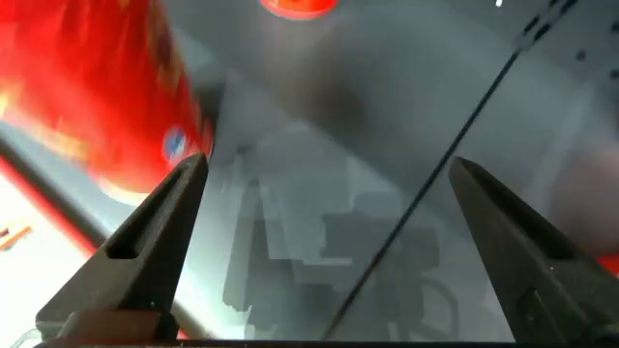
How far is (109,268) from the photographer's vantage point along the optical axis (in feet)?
0.237

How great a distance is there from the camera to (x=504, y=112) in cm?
24.2

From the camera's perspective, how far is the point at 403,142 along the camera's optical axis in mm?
221

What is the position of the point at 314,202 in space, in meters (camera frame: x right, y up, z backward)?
(0.004, -0.018, -0.195)

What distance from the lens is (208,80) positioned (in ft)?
0.750

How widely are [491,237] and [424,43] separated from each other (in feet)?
0.715

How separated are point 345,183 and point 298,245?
1.97 inches

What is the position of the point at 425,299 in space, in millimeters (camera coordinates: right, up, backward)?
(65, -71, -176)

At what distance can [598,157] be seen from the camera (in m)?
0.233

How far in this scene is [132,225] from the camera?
0.272 feet

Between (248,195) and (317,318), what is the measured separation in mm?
80

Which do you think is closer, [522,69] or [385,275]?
[385,275]

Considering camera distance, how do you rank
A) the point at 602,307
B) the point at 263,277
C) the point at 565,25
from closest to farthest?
the point at 602,307, the point at 263,277, the point at 565,25

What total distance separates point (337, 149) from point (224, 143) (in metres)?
0.074

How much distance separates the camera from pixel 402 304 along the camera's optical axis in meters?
0.175

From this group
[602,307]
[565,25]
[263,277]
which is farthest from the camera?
[565,25]

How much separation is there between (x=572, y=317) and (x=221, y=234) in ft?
0.512

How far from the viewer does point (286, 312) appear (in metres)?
0.166

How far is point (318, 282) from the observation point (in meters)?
0.175

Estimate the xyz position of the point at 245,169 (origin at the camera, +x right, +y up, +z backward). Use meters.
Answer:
(-0.040, 0.002, -0.200)

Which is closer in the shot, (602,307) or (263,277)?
(602,307)

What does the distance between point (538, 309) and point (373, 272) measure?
109 mm

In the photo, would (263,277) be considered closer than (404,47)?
Yes
